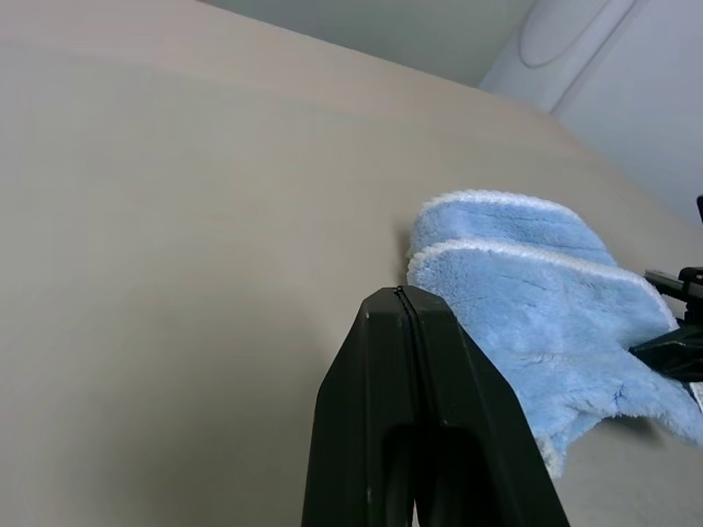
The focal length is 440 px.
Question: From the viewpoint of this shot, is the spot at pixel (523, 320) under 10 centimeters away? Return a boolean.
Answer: false

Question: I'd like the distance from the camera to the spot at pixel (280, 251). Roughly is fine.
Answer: approximately 22 centimeters

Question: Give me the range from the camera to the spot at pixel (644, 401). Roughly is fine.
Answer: approximately 19 centimeters

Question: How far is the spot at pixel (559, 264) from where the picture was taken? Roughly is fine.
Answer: approximately 22 centimeters

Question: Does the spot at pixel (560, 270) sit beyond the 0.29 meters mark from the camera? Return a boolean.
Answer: false

